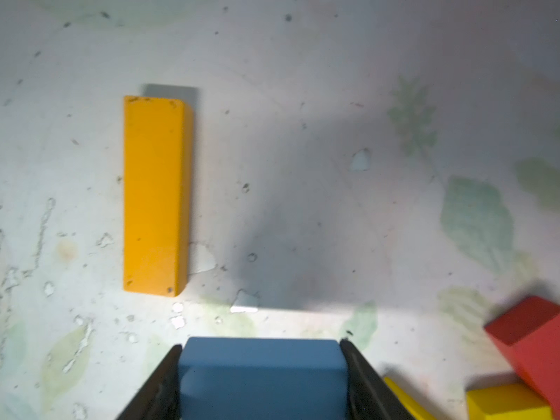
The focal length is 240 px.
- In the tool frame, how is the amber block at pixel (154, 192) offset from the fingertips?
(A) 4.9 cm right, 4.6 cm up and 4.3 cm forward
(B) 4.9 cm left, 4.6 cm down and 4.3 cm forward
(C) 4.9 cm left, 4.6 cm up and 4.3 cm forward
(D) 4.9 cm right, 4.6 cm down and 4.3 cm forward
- C
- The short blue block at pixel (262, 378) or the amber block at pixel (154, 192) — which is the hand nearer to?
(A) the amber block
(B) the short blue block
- B
